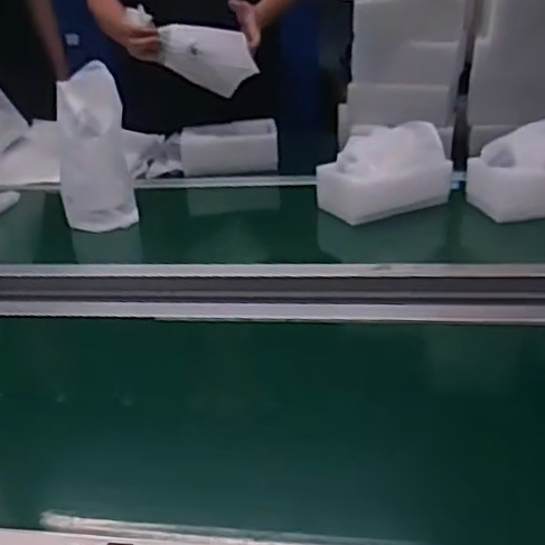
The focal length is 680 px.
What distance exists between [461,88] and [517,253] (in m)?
0.464

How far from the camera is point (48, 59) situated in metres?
2.166

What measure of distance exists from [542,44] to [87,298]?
93.8cm

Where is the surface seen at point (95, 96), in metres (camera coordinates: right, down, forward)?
(-0.317, -0.299, 1.285)

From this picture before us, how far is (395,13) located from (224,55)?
1.115 feet

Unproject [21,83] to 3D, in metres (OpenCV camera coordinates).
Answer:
(-0.760, -0.547, 2.178)

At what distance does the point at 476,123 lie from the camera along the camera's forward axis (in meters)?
1.453

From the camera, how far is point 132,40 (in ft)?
5.026

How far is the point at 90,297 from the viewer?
46.33 inches

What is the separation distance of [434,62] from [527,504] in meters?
1.139

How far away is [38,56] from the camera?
85.03 inches

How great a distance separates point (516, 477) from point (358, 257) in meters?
0.934

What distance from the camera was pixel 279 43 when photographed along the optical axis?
6.023ft

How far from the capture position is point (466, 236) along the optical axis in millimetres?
1281

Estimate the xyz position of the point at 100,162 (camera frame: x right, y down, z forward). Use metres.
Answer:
(-0.303, -0.181, 1.238)

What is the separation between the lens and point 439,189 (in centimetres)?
125.6

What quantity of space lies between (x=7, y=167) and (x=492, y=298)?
46.69 inches

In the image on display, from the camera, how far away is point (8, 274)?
1144 mm
